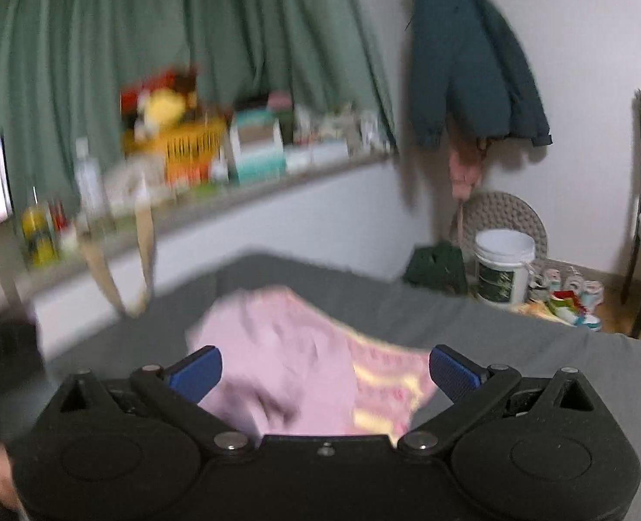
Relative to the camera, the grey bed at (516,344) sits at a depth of 32.8 centimeters.
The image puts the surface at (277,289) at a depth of 58.0 centimeters.
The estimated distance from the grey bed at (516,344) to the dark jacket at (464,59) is 97.3 centimeters.
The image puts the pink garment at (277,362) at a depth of 31.9 centimeters.
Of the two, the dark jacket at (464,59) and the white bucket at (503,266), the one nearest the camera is the dark jacket.
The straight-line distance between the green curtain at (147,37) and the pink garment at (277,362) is 144.2 centimeters.
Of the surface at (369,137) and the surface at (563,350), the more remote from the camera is the surface at (369,137).
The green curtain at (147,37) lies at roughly 99.2 centimeters from the camera.
